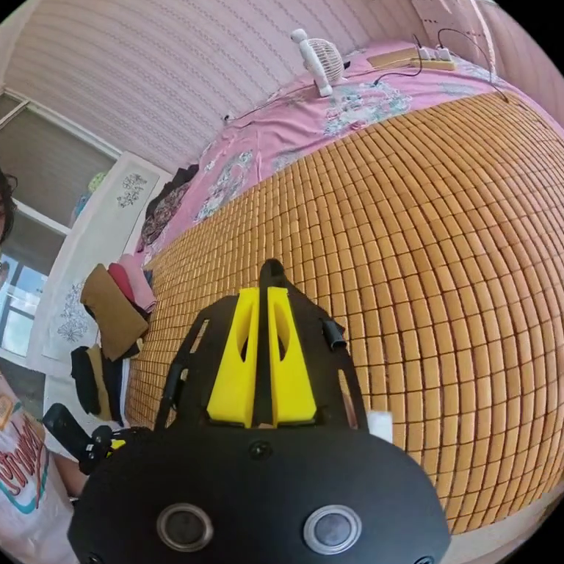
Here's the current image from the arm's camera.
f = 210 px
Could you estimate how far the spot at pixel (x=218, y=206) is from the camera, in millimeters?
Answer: 736 millimeters
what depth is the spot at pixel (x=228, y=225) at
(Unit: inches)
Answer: 24.3 inches
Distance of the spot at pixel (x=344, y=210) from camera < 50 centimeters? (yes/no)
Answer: Yes
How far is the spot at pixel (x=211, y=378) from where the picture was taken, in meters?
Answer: 0.064 meters
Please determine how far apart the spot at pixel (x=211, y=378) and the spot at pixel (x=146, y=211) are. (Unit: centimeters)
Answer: 164.4 centimeters
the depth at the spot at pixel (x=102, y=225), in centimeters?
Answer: 111.6 centimeters
